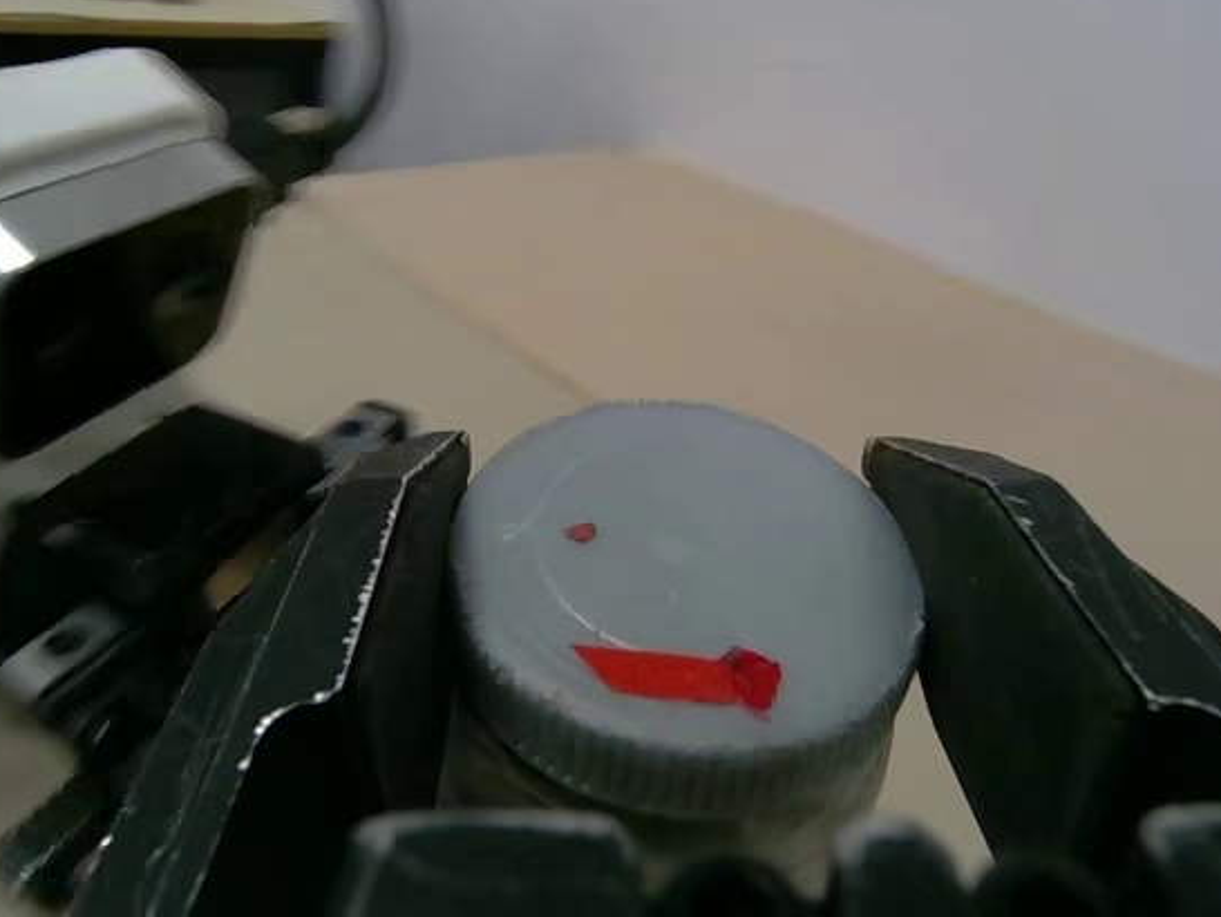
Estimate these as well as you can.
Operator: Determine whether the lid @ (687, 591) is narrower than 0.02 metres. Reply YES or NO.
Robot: NO
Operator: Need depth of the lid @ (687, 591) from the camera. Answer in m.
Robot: ~0.080 metres
